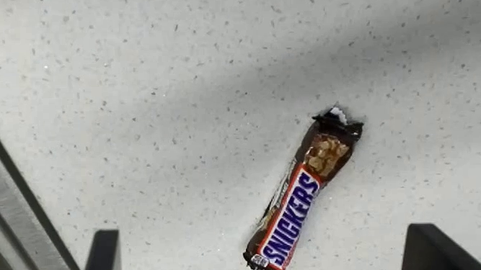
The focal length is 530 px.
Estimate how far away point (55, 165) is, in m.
0.356
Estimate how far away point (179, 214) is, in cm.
38.3
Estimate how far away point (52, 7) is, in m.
0.294
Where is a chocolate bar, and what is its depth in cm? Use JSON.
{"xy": [327, 148], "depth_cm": 33.3}
